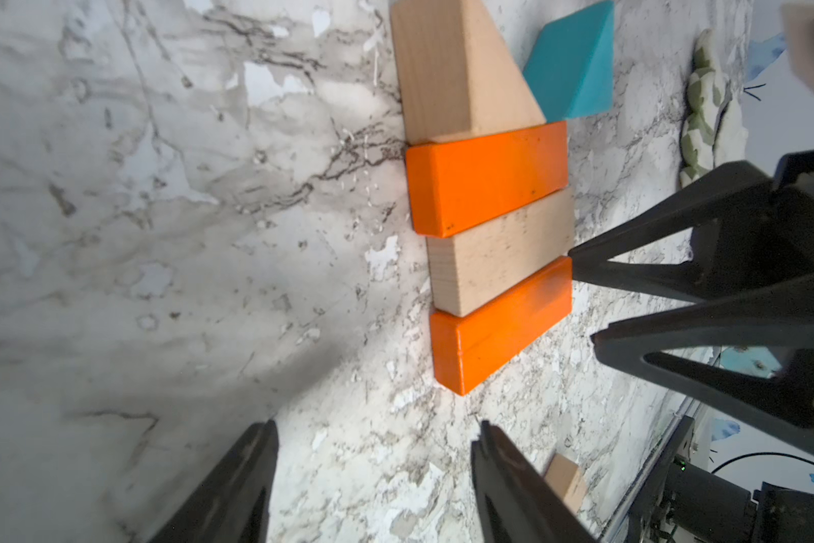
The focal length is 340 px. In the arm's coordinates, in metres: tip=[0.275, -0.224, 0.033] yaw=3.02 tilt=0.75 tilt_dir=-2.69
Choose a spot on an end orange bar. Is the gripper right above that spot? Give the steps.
End orange bar: pixel (502, 324)
Going straight down, the gripper lands at: (332, 405)
Offset right in the image ~ 0.070 m
Offset up in the image ~ 0.016 m
Image right, in the arm's axes = (cos(yaw), sin(yaw)) = (cos(3.02), sin(3.02)) = (-0.993, 0.121)
Image up, in the arm's axes = (-sin(yaw), cos(yaw)) = (-0.121, -0.993)
Move = offset right * image right + offset up * image up = 0.070 * (-0.993, 0.121) + 0.016 * (-0.121, -0.993) = (-0.071, -0.007) m
Goal = tip + move = (0.275, -0.224) + (-0.071, -0.007) = (0.204, -0.231) m
Distance to move = sqrt((-0.071)**2 + (-0.007)**2) = 0.071 m
Lined up (within 0.02 m)? 0.071 >= 0.02, so no
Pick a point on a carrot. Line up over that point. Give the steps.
Carrot: pixel (499, 176)
Going straight down, the gripper lands at: (332, 405)
Offset right in the image ~ 0.058 m
Offset up in the image ~ 0.071 m
Image right, in the arm's axes = (cos(yaw), sin(yaw)) = (cos(3.02), sin(3.02)) = (-0.993, 0.121)
Image up, in the arm's axes = (-sin(yaw), cos(yaw)) = (-0.121, -0.993)
Move = offset right * image right + offset up * image up = 0.058 * (-0.993, 0.121) + 0.071 * (-0.121, -0.993) = (-0.066, -0.063) m
Goal = tip + move = (0.275, -0.224) + (-0.066, -0.063) = (0.209, -0.287) m
Distance to move = sqrt((-0.066)**2 + (-0.063)**2) = 0.091 m
Already lined up (within 0.02 m)? 0.091 >= 0.02, so no
